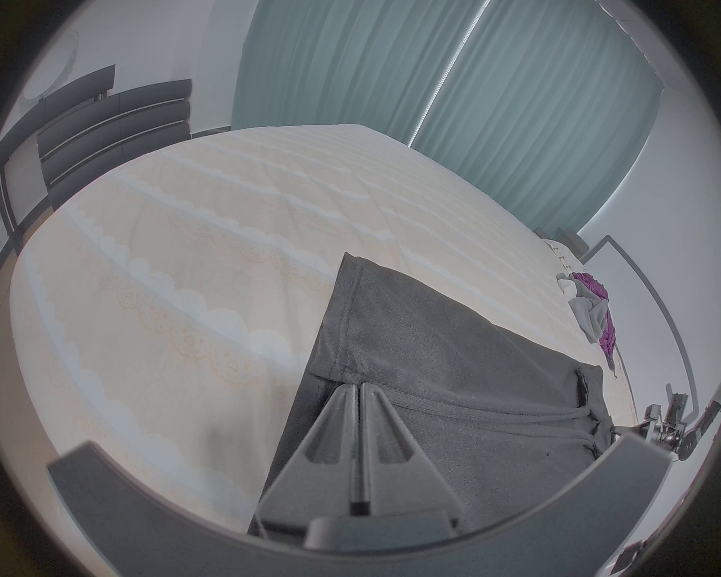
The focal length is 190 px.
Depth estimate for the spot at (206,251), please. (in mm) about 118 mm
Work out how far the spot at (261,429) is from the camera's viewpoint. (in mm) about 73 mm
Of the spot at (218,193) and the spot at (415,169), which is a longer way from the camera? the spot at (415,169)
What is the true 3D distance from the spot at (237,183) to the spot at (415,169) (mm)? about 555 mm
